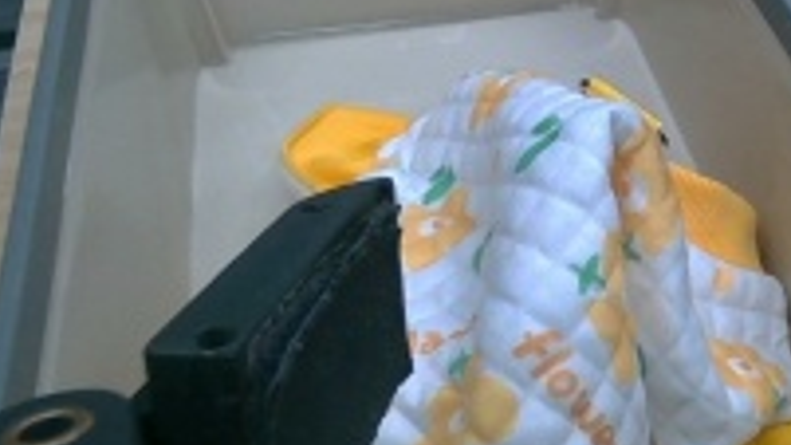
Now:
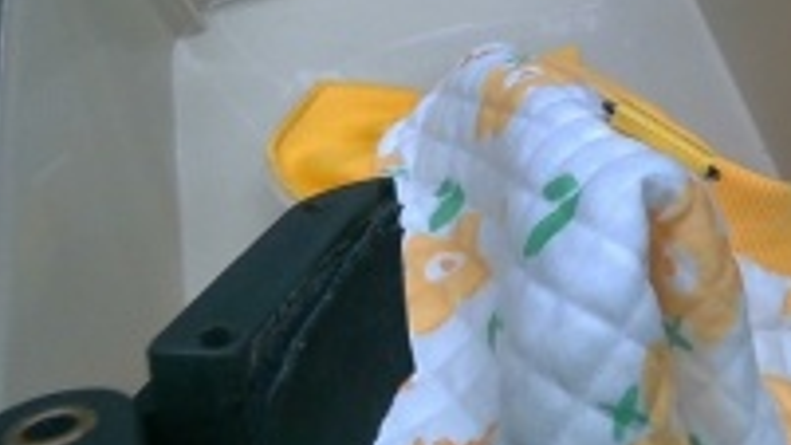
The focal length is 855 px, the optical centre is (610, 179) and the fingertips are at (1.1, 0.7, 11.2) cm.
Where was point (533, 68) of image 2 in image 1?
[521, 74]
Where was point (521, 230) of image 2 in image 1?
[511, 161]
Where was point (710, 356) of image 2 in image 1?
[654, 265]
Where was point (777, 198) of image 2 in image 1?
[713, 195]
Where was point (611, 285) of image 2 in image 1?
[583, 180]
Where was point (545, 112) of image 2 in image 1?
[531, 92]
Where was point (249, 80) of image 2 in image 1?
[266, 103]
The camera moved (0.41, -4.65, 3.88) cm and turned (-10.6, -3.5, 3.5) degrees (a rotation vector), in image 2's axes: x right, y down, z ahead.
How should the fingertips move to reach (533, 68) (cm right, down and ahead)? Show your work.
In image 1: (521, 74)
Lens distortion: small
Corrected for the turn = (521, 74) rotated by (10.6, 3.5, -3.5) degrees = (560, -87)
Disparity in y = -87 - 68 = -155 px
Pixels from centre = -87 - 179 = -266 px
Depth = (focal length * move down - pixels from centre * move ahead) / disparity = (855 * (-4.65) - (-266) * 3.88) / (-155) = (-3975.75 - (-1032.08)) / (-155) = -2943.67 / (-155) = 19.0 cm
Right of the camera = (x - centre x) * depth / focal length = (533 - 610) * 19.0 / 855 = -1.7 cm
Down from the camera = (y - centre y) * depth / focal length = (68 - 179) * 19.0 / 855 = -2.5 cm
From the fingertips = (right, down, depth) - fingertips = (-1.7, -2.5, 19.0) - (1.1, 0.7, 11.2) = (-2.8, -3.2, 7.8) cm
Between the fingers? no
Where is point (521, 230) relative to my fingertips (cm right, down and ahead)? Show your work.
In image 1: (511, 161)
Lens distortion: small
Corrected for the turn = (511, 161) rotated by (10.6, 3.5, -3.5) degrees = (556, 6)
Disparity in y = 6 - 230 = -224 px
Pixels from centre = 6 - 179 = -173 px
Depth = (focal length * move down - pixels from centre * move ahead) / disparity = (855 * (-4.65) - (-173) * 3.88) / (-224) = (-3975.75 - (-671.24)) / (-224) = -3304.51 / (-224) = 14.8 cm
Right of the camera = (x - centre x) * depth / focal length = (521 - 610) * 14.8 / 855 = -1.5 cm
Down from the camera = (y - centre y) * depth / focal length = (230 - 179) * 14.8 / 855 = 0.9 cm
From the fingertips = (right, down, depth) - fingertips = (-1.5, 0.9, 14.8) - (1.1, 0.7, 11.2) = (-2.6, 0.2, 3.6) cm
Between the fingers? no
